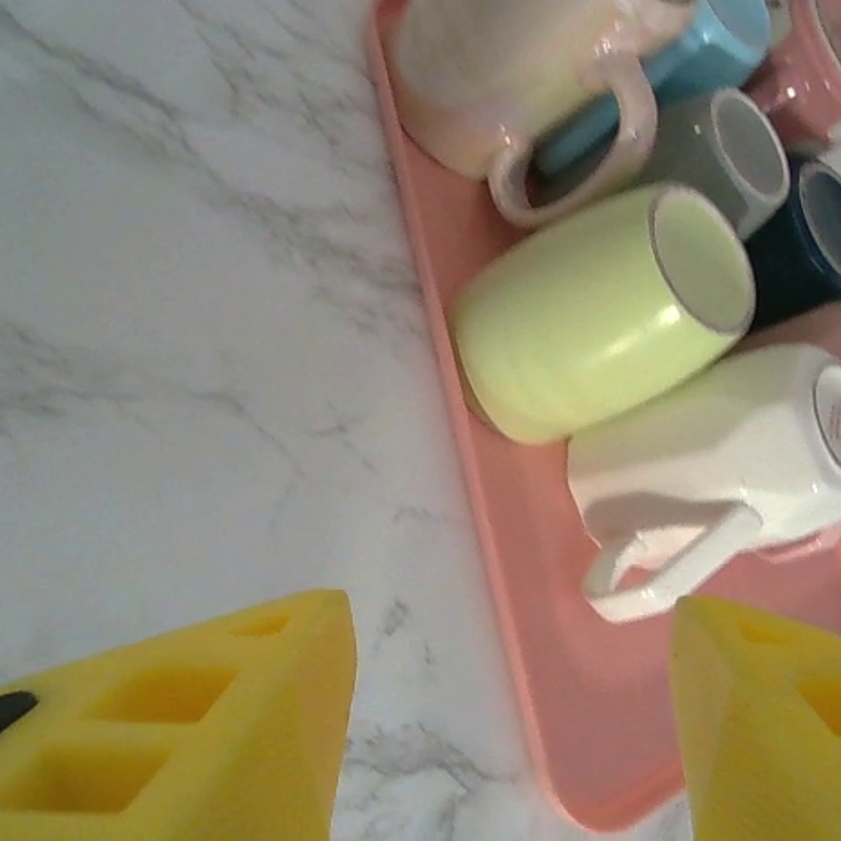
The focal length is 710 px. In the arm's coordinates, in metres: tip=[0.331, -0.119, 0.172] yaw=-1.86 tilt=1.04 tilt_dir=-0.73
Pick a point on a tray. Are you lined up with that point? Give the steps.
Tray: at (529, 576)
Going straight down, the gripper lands at: (210, 659)
Error right in the picture ≈ 0.120 m
Error up in the picture ≈ 0.037 m
Picture right, in the arm's axes = (cos(yaw), sin(yaw)) = (cos(-1.86), sin(-1.86)) = (-0.285, -0.958)
Picture up, in the arm's axes = (-sin(yaw), cos(yaw)) = (0.958, -0.285)
Move = error right × picture right + error up × picture up = 0.120 × (-0.285, -0.958) + 0.037 × (0.958, -0.285) = (0.001, -0.126) m
New position = tip + move = (0.331, -0.119) + (0.001, -0.126) = (0.332, -0.245) m
Length of the move = √(0.001² + (-0.126)²) = 0.126 m
Lined up (within 0.02 m)? 0.126 ≥ 0.02, so no
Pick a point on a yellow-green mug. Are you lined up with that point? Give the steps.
Yellow-green mug: at (601, 313)
Going straight down, the gripper lands at: (210, 659)
Error right in the picture ≈ 0.089 m
Error up in the picture ≈ 0.112 m
Picture right, in the arm's axes = (cos(yaw), sin(yaw)) = (cos(-1.86), sin(-1.86)) = (-0.285, -0.958)
Picture up, in the arm's axes = (-sin(yaw), cos(yaw)) = (0.958, -0.285)
Move = error right × picture right + error up × picture up = 0.089 × (-0.285, -0.958) + 0.112 × (0.958, -0.285) = (0.082, -0.117) m
New position = tip + move = (0.331, -0.119) + (0.082, -0.117) = (0.413, -0.236) m
Length of the move = √(0.082² + (-0.117)²) = 0.143 m
Lined up (within 0.02 m)? 0.143 ≥ 0.02, so no
